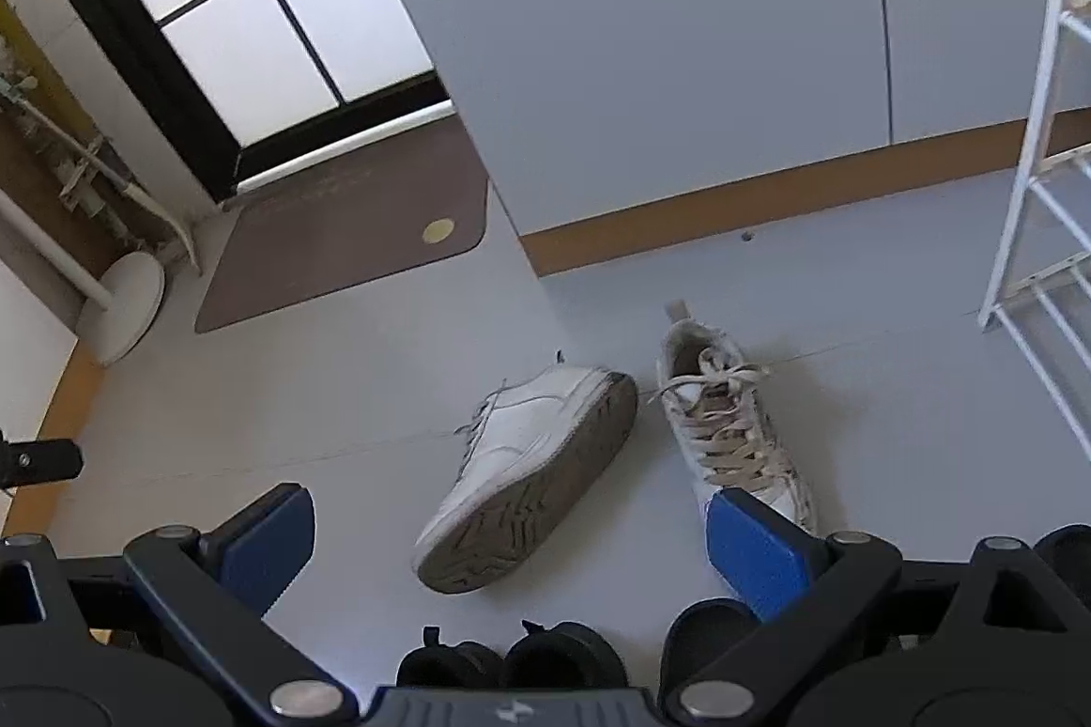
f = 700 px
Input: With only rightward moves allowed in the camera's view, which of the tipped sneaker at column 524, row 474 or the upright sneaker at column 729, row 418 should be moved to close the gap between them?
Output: The tipped sneaker
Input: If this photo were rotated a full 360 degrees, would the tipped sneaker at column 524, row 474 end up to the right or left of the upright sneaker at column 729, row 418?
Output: Left
